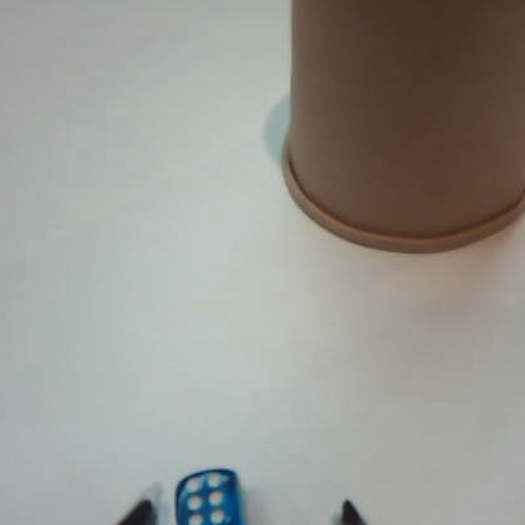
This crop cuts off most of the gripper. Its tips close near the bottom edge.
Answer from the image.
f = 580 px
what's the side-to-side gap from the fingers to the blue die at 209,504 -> 0.3 inches to the left
